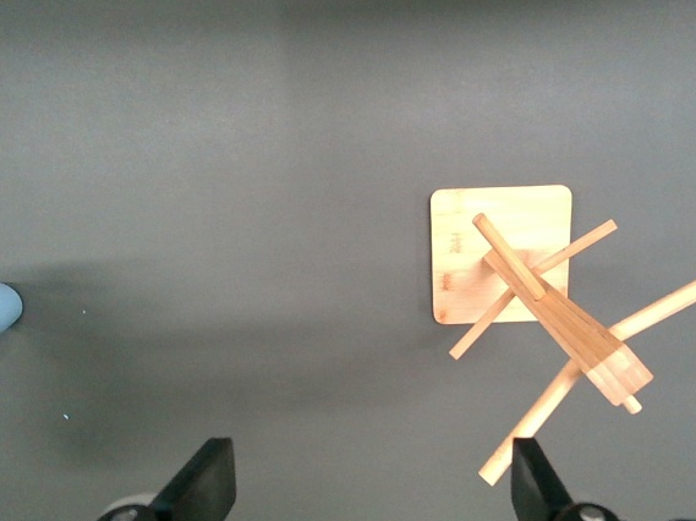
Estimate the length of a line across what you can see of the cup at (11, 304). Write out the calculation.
True size ~ 4.8 cm
Edge pixels: (11, 286), (11, 325)
Size in pixels = 325 - 286 = 39 px
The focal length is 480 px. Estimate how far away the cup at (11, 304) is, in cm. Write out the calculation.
Depth = focal length * true size / size in pixels = 480 * 4.8 / 39 = 59.1 cm
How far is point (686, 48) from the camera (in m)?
0.51
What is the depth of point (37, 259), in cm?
57.7
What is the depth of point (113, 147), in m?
0.55
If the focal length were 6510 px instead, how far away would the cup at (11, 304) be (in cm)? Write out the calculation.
Depth = focal length * true size / size in pixels = 6510 * 4.8 / 39 = 801.2 cm
